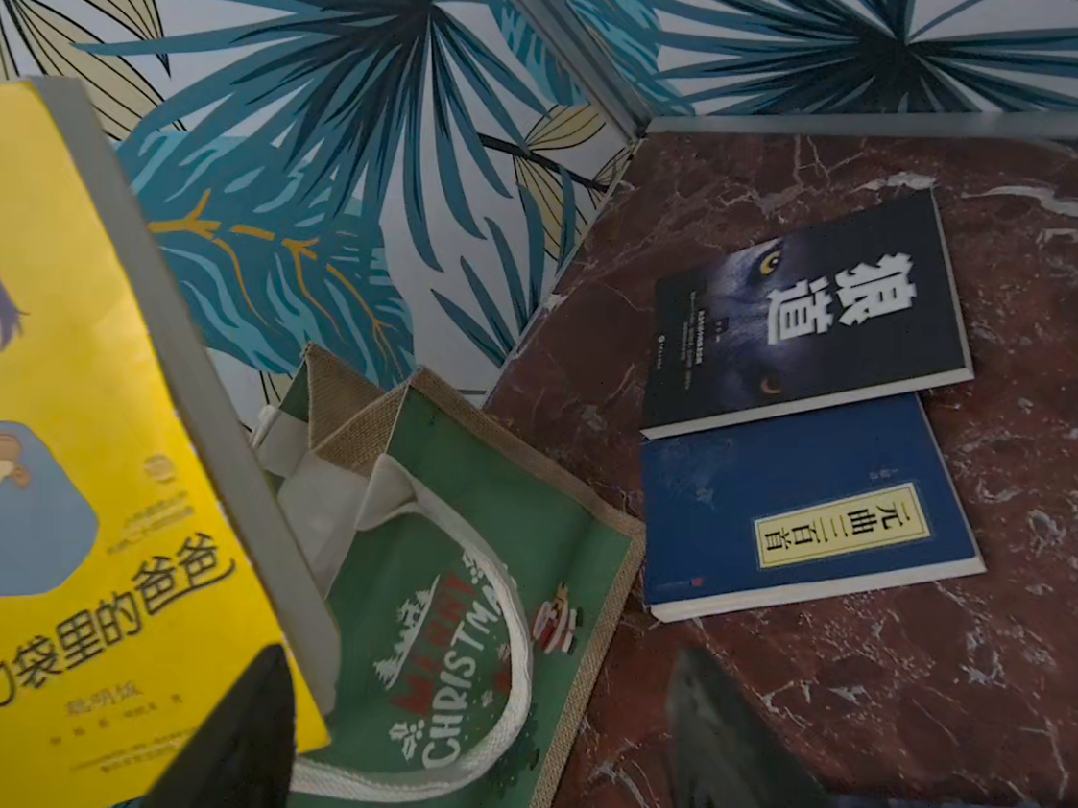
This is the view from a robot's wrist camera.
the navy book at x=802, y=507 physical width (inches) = 4.2
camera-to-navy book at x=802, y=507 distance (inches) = 15.7
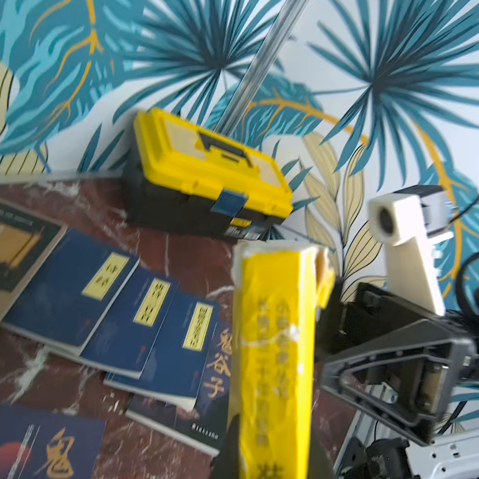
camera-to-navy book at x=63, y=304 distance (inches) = 17.7
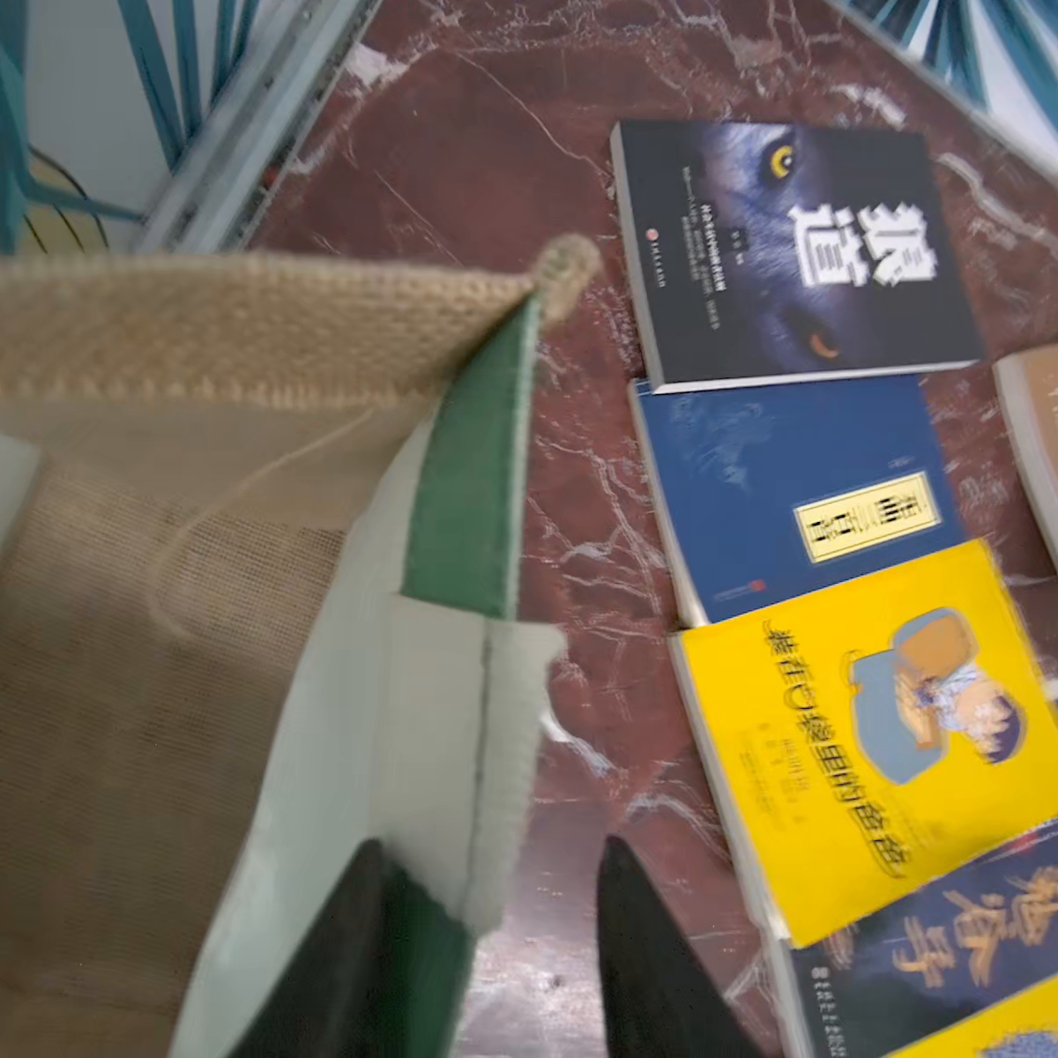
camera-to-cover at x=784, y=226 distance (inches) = 13.4
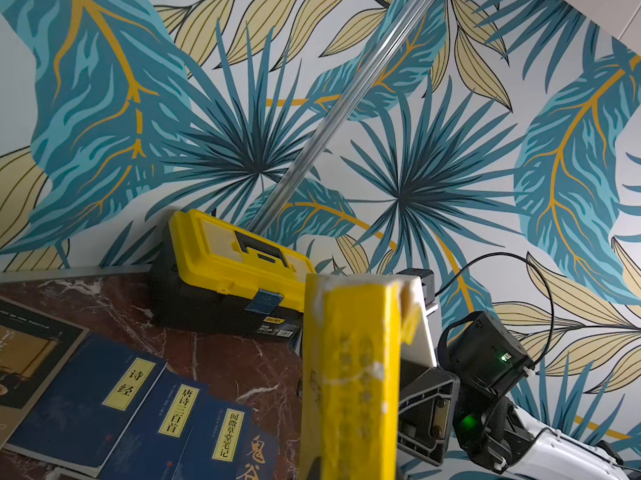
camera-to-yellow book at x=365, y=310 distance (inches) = 2.5
